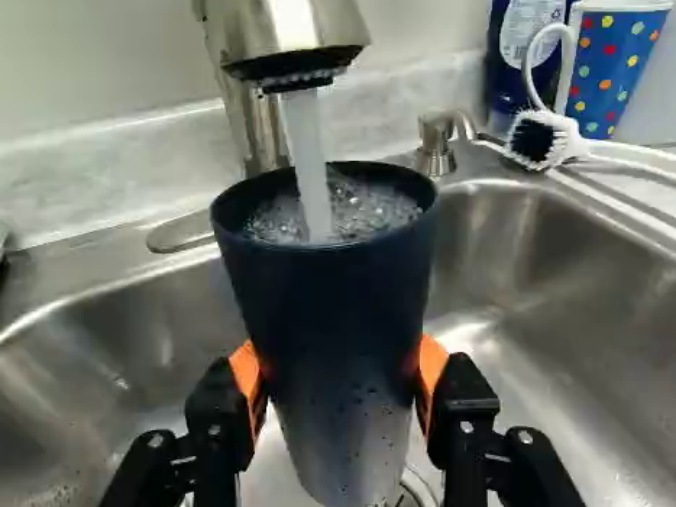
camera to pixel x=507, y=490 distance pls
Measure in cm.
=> 10.9 cm.
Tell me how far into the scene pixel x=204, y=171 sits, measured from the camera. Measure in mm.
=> 403 mm.
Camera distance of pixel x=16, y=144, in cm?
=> 33.4 cm.
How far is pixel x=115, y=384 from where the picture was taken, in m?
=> 0.325 m.
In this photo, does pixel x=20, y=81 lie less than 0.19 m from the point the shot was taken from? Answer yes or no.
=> No.
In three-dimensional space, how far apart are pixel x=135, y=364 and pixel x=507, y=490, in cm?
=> 34.0 cm.
